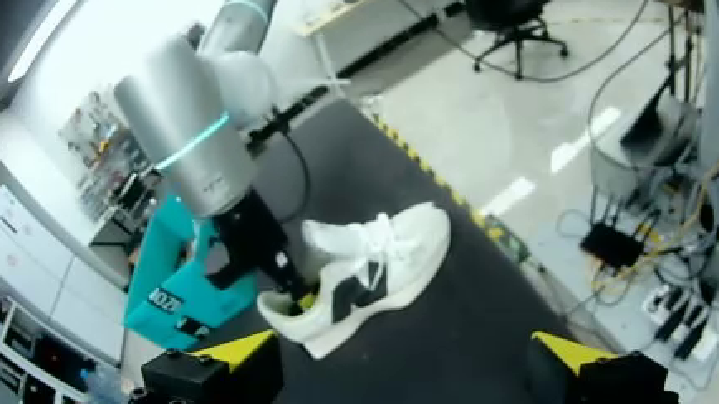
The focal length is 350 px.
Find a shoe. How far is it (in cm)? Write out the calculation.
Location: (385, 260)
Opposite edges: (266, 319), (443, 211)
Span in pixels = √((443 − 266)² + (319 − 211)²) = 207 px
Real span ≈ 28.5 cm
Distance = focal length × real span / span in pixels = 350 × 28.5 / 207 = 48.2 cm
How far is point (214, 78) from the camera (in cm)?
31.7
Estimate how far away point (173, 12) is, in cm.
224.8
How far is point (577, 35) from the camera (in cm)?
210.6
